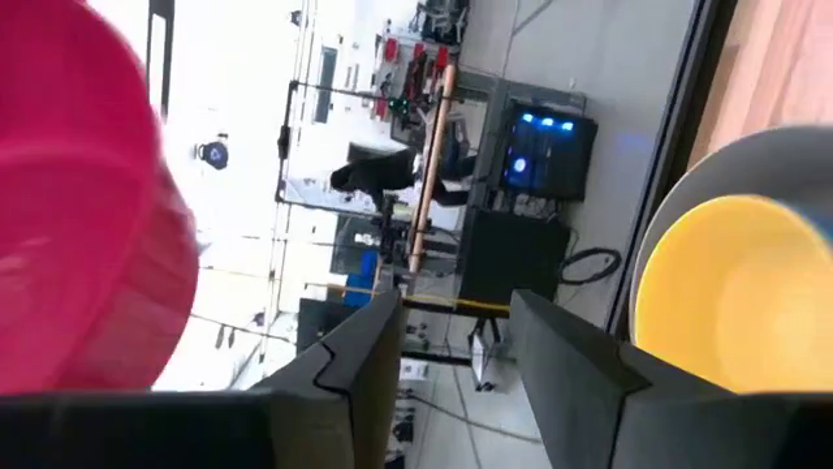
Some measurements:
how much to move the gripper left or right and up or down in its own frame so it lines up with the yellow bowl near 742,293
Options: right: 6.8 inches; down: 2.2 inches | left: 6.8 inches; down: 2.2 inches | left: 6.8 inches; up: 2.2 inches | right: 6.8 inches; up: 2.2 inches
right: 6.8 inches; down: 2.2 inches
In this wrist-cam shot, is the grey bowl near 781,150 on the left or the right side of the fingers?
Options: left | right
right
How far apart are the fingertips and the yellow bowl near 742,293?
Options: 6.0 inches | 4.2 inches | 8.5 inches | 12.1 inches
8.5 inches
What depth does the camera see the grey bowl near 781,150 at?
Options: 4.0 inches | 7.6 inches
7.6 inches
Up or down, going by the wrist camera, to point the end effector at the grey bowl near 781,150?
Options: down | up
up
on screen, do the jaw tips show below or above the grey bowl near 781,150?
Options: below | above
below
